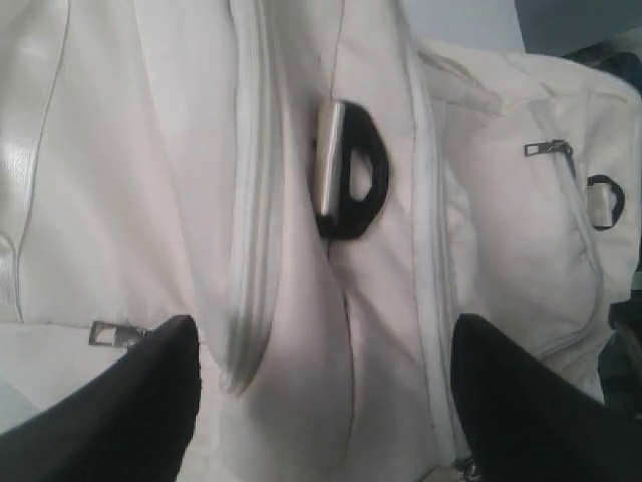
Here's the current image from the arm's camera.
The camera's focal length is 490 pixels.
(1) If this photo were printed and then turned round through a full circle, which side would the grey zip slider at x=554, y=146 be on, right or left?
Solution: Right.
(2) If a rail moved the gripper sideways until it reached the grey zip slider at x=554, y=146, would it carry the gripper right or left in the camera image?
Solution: Right.
